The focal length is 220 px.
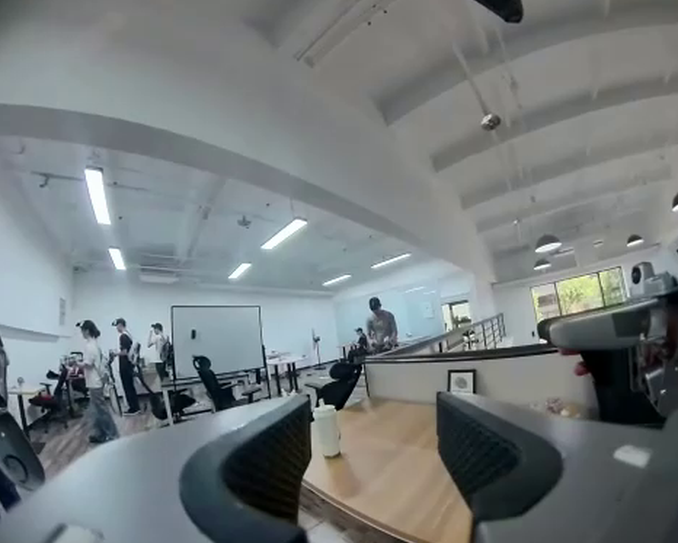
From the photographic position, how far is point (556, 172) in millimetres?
2916

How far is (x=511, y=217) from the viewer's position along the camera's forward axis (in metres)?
4.58

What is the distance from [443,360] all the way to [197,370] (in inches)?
98.74

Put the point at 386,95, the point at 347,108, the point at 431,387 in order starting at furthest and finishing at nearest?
the point at 386,95 → the point at 347,108 → the point at 431,387

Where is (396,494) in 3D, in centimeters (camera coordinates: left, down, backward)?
(-13.1, 60.7, -40.9)

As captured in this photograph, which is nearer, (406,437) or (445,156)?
(406,437)

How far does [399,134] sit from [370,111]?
2.271ft

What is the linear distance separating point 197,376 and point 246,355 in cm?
72.0

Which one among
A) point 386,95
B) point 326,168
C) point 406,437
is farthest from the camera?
point 386,95

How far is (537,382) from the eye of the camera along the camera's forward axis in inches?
26.25

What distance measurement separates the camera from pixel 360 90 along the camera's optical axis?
2230mm

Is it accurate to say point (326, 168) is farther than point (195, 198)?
No

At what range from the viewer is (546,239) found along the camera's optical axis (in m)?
2.96

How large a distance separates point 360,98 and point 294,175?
1737 millimetres

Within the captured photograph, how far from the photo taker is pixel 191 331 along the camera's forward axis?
2.57m

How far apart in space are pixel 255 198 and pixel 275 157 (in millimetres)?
2910

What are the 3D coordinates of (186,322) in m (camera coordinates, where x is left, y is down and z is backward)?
(1.971, 0.605, -2.569)

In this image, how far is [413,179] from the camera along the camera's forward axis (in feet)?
8.97

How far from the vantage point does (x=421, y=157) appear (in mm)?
3224

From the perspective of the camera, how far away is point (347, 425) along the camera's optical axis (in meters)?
0.94

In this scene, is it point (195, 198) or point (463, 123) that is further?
point (195, 198)

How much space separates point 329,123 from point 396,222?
1068 millimetres

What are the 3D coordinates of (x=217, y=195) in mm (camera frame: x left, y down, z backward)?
(2034, -1268, -3475)
